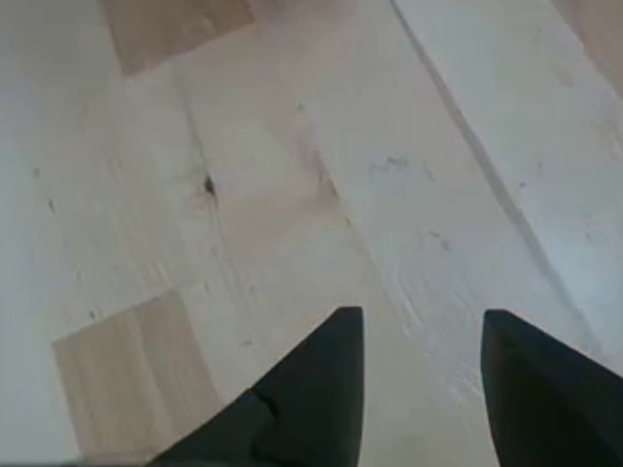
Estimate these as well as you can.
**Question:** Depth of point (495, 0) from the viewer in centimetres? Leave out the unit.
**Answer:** 20

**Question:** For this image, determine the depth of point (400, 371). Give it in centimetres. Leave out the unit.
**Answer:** 17

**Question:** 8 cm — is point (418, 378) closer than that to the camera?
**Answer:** no

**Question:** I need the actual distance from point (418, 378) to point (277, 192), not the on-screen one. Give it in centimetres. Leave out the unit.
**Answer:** 7

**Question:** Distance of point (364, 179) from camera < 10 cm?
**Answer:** no

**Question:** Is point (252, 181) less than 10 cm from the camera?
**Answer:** no

